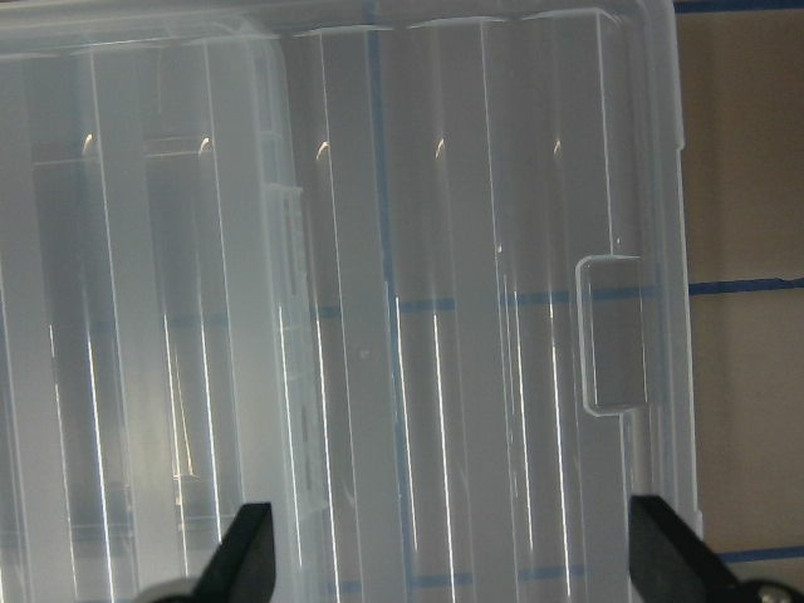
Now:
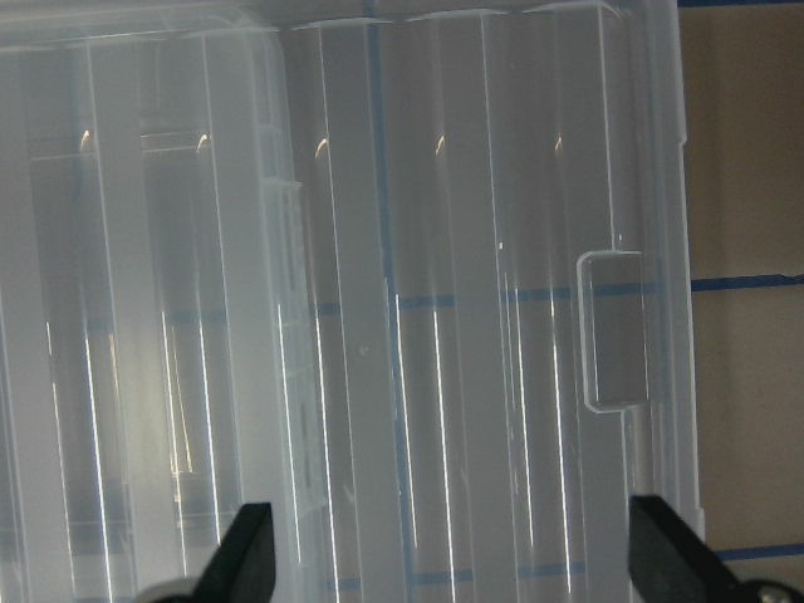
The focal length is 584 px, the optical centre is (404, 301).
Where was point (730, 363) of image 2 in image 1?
[728, 366]
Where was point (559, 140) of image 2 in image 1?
[558, 143]
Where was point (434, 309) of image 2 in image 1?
[433, 313]
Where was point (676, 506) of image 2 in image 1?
[675, 507]
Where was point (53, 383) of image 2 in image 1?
[55, 385]
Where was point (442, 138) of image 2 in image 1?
[442, 141]
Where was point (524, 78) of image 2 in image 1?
[523, 84]
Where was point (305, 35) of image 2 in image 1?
[306, 43]
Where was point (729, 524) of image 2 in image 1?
[728, 527]
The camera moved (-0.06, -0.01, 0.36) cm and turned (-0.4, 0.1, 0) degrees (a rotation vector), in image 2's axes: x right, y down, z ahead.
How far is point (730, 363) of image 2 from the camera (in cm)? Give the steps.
In image 1: (728, 366)
Lens distortion: small
Corrected for the turn = (728, 366) rotated by (0.4, -0.1, 0) degrees = (726, 362)
Parallax in x = 726 - 730 = -4 px, too small to triangulate
Depth by eye ≈ 50.2 cm
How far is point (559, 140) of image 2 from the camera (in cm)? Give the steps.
In image 1: (558, 143)
Lens distortion: small
Corrected for the turn = (558, 143) rotated by (0.4, -0.1, 0) degrees = (557, 139)
Parallax in x = 557 - 559 = -2 px, too small to triangulate
Depth by eye ≈ 48.9 cm
